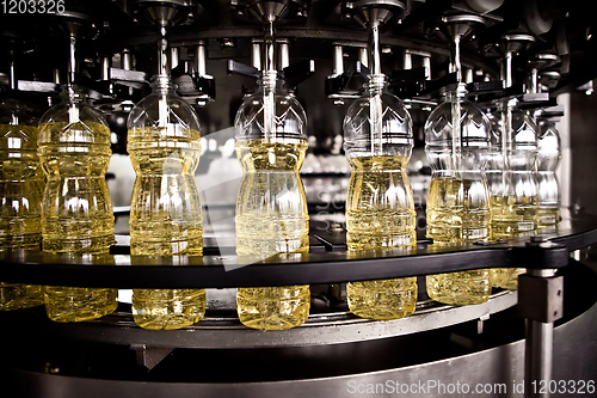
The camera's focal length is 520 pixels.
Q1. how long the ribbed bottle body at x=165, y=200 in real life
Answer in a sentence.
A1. It's about 26.9 centimetres long.

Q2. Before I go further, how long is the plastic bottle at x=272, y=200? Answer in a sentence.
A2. It measures roughly 27.6 centimetres.

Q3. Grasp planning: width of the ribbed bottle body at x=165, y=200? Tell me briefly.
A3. roughly 7.1 centimetres

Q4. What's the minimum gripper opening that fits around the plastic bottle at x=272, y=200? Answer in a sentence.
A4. It measures about 7.4 centimetres.

